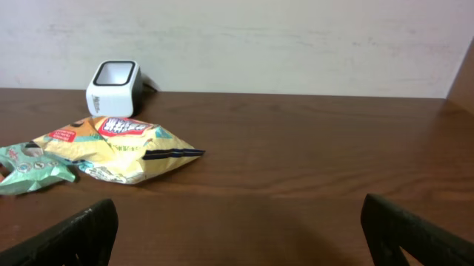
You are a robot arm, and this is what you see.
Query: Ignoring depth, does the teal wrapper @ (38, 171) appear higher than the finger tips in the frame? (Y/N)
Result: Y
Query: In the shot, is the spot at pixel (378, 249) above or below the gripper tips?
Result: below
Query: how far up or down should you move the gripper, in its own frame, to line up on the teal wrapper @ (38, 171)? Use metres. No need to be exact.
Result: 0.11 metres down
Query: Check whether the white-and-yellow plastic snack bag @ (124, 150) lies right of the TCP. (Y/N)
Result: N
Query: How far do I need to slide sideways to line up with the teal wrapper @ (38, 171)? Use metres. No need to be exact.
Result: 0.26 metres left
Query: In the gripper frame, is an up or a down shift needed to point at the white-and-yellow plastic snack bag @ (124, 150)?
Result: down
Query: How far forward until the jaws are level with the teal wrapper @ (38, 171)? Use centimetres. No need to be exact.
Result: roughly 19 centimetres
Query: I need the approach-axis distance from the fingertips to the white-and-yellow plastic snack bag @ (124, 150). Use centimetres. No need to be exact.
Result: roughly 21 centimetres
